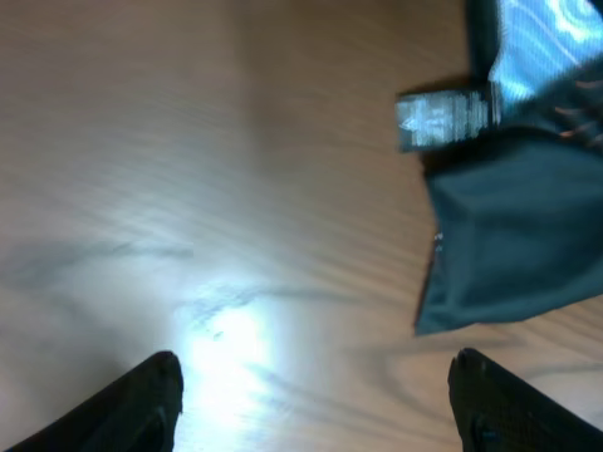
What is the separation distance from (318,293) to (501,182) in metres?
0.121

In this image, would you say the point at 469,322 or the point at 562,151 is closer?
the point at 562,151

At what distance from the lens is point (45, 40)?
184mm

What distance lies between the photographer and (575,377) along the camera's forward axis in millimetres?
282

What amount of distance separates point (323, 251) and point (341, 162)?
5.1cm

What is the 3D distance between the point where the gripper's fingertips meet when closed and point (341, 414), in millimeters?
194

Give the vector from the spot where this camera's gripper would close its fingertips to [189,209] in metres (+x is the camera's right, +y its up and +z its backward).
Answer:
(-0.061, 0.043, -0.119)

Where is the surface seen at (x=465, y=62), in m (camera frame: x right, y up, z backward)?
(0.085, 0.085, -0.208)

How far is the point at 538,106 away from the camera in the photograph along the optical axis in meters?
0.218

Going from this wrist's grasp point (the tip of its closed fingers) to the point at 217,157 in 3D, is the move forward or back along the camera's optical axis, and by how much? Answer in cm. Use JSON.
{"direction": "forward", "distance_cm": 11.3}

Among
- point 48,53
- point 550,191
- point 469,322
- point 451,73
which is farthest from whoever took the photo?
point 469,322

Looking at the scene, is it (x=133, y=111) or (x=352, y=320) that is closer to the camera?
(x=133, y=111)

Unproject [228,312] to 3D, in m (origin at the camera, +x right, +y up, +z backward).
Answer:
(-0.042, -0.049, -0.234)

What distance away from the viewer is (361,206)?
0.225 m

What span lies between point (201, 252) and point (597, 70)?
239 millimetres

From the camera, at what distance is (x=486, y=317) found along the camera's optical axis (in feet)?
0.816

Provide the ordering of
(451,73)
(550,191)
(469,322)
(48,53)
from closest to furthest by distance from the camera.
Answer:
(48,53), (451,73), (550,191), (469,322)

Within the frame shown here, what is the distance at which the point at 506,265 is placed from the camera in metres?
0.243

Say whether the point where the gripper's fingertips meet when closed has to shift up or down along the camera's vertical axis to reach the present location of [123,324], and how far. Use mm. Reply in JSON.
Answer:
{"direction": "down", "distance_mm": 21}

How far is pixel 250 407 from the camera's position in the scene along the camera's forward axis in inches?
10.05

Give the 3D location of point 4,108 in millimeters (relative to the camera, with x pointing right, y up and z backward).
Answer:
(-136, 54, -190)

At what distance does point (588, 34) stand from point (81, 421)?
0.273m

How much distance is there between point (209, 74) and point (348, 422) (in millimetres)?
228

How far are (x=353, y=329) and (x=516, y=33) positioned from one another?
0.613ft

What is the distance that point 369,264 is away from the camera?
0.775 feet

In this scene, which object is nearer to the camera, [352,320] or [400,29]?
[400,29]

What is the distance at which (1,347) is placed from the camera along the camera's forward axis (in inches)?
8.81
